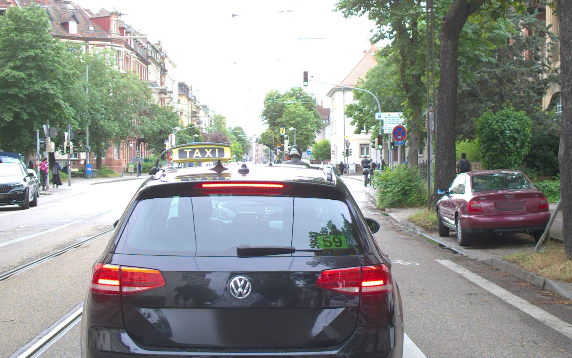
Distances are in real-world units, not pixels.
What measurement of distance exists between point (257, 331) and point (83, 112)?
74.2m

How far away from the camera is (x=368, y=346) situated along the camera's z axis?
16.6 feet

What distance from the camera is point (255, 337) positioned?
497 centimetres

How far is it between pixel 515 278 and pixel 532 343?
5.34 meters

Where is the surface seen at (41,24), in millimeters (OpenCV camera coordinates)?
(-18859, -11703, 79505)

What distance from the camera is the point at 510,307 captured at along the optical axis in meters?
11.3

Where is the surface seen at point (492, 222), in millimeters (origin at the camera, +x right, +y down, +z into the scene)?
(3796, 844, 18593)

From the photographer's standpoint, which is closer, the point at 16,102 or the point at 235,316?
the point at 235,316

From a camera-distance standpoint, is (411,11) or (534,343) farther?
(411,11)

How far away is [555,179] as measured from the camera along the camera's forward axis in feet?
133

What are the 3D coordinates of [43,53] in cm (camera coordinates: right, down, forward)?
(-1766, -890, 7505)

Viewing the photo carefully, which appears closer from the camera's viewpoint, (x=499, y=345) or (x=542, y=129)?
(x=499, y=345)

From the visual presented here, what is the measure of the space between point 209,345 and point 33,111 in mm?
73100

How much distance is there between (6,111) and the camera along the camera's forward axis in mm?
75435

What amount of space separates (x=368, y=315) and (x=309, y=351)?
37cm

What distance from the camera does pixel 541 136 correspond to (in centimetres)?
3993

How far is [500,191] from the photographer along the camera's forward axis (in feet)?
62.5

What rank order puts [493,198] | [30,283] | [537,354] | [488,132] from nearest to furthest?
[537,354]
[30,283]
[493,198]
[488,132]

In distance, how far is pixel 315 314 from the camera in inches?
202

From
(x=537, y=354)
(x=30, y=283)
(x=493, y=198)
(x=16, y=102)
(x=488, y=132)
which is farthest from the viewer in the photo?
(x=16, y=102)

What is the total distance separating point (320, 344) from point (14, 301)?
6972 millimetres

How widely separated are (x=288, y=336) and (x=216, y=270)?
0.51 metres

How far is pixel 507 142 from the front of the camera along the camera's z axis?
36347 mm
